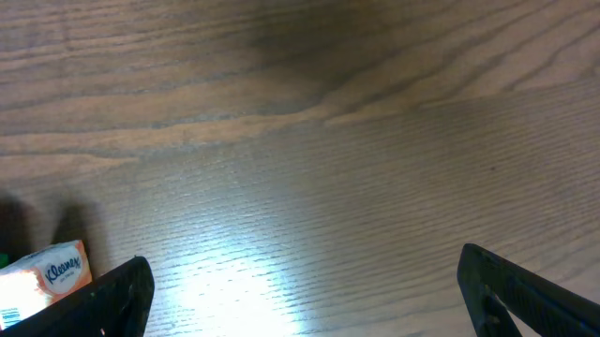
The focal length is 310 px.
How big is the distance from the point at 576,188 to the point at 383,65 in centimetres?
19.3

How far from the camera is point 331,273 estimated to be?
0.240 metres

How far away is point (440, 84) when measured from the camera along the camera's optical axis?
0.235 metres

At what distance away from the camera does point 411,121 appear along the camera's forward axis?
0.235 metres

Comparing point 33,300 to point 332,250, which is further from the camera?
point 332,250

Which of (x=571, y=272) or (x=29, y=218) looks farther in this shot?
(x=571, y=272)

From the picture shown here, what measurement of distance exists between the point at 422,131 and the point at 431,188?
46mm

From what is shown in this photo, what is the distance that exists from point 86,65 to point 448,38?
0.876 feet

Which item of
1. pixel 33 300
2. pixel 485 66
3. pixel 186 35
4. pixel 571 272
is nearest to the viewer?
pixel 33 300

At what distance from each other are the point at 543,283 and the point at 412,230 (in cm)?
18.0

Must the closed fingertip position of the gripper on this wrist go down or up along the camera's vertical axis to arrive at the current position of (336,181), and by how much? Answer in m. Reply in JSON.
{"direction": "up", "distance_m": 0.024}

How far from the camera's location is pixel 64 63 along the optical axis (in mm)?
211

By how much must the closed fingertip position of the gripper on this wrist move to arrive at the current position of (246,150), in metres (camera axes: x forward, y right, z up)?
(0.131, -0.038, 0.047)

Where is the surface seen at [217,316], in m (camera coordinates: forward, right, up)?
(0.234, -0.061, -0.116)

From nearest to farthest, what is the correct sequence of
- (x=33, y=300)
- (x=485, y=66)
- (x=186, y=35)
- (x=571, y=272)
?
(x=33, y=300) → (x=186, y=35) → (x=485, y=66) → (x=571, y=272)

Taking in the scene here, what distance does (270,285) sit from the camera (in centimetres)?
23.6

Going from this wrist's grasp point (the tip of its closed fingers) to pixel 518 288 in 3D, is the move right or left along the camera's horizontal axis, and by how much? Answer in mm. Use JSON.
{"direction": "right", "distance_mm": 52}

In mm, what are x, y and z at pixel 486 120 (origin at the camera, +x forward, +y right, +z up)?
(240, 150, 37)

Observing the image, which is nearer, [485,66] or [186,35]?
[186,35]

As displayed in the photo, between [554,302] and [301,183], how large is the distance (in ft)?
0.585

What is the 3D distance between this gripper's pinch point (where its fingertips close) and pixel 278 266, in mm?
147

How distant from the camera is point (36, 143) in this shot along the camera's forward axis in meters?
0.213

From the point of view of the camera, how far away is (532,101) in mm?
242

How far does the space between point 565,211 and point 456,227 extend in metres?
0.097

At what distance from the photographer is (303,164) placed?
0.756ft

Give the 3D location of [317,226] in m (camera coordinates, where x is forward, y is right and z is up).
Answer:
(0.235, 0.016, -0.046)

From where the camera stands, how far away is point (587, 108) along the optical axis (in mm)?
247
